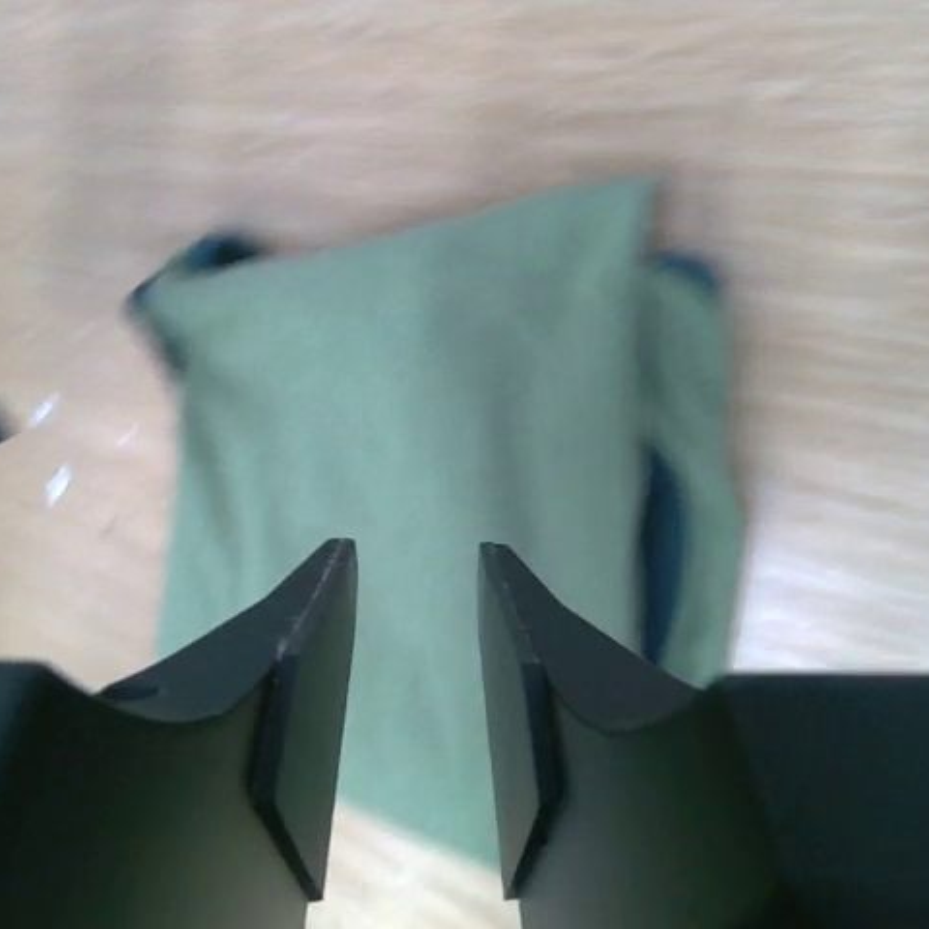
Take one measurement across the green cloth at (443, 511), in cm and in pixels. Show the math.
Physical span ~ 26.0 cm
Opposite edges: (418, 226), (475, 857)
Span in the image = sqrt((475 - 418)**2 + (857 - 226)**2) = 634 px
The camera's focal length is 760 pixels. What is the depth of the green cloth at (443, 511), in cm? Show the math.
Depth = focal length * physical span / span in the image = 760 * 26.0 / 634 = 31.2 cm
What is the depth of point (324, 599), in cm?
10.7
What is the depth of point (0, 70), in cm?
40.2
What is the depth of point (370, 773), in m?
0.345
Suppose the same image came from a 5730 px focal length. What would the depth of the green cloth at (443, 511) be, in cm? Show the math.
Depth = focal length * physical span / span in the image = 5730 * 26.0 / 634 = 235.0 cm
